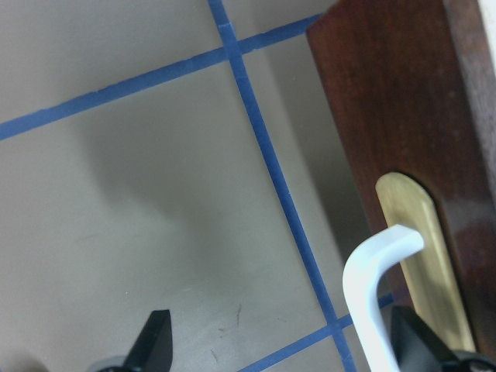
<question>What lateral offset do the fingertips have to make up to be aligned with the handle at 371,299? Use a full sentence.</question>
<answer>The sideways correction needed to align the end effector with the handle at 371,299 is 32 millimeters to the right.</answer>
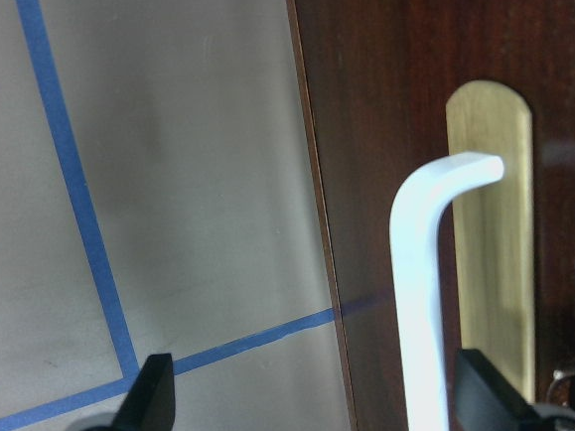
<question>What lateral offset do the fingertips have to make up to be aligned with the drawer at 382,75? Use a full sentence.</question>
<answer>The sideways correction needed to align the end effector with the drawer at 382,75 is 31 millimeters to the right.</answer>
